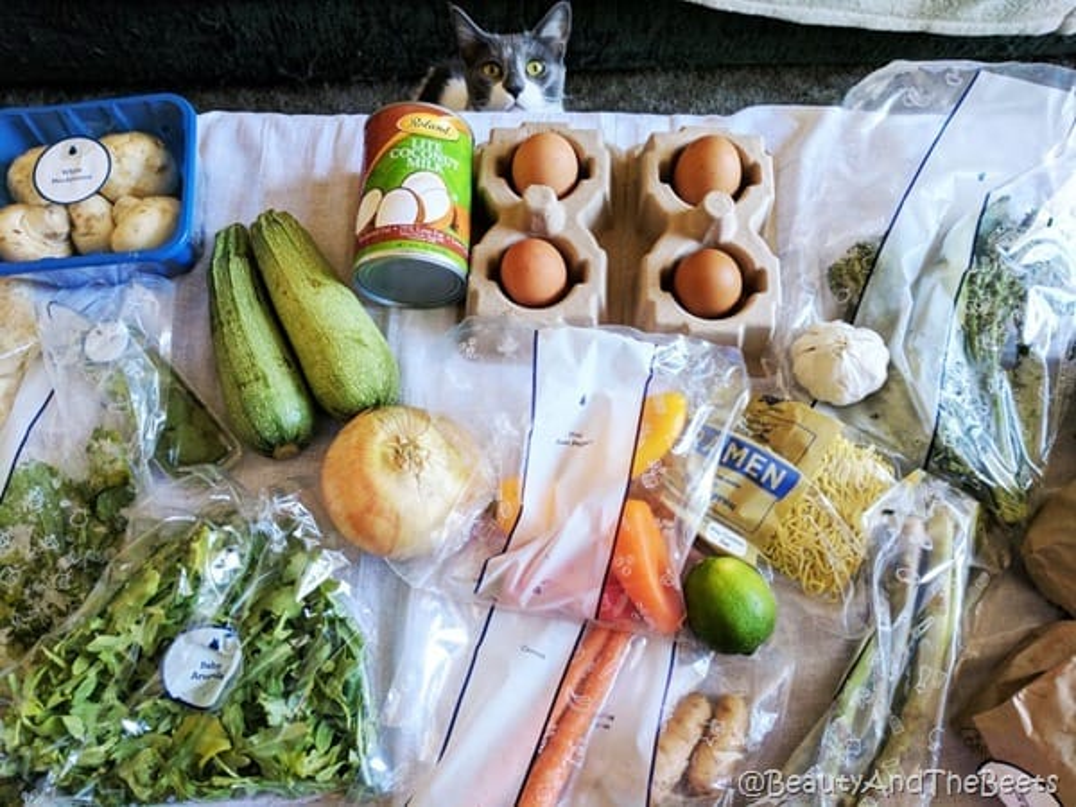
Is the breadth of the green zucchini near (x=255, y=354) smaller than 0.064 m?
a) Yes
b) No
a

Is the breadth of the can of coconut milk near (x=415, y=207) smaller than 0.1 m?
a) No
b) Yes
b

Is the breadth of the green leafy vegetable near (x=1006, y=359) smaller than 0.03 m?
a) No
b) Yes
a

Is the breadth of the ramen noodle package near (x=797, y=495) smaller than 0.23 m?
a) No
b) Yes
b

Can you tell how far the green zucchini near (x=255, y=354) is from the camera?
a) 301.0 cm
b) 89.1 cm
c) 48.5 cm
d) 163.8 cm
b

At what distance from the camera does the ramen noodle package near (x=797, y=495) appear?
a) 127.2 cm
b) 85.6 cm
b

